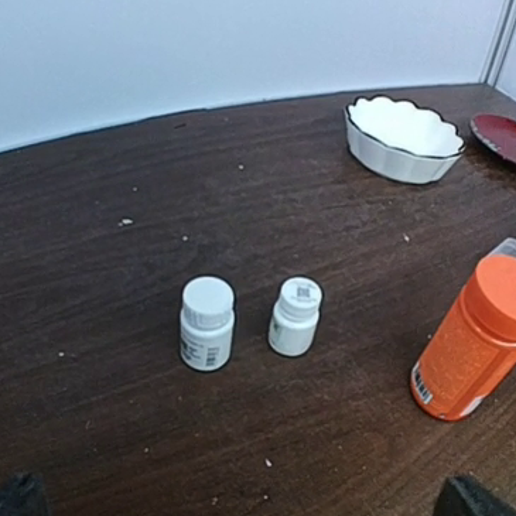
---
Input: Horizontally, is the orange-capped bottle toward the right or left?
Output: right
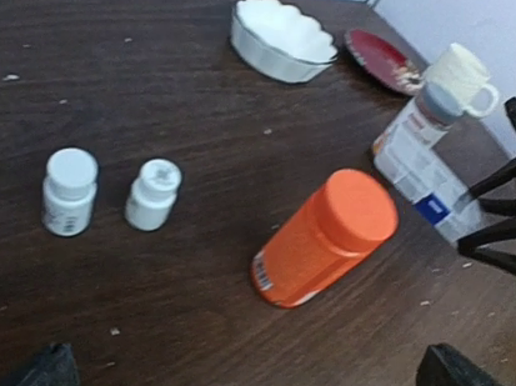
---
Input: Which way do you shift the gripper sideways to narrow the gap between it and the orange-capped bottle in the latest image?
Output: right
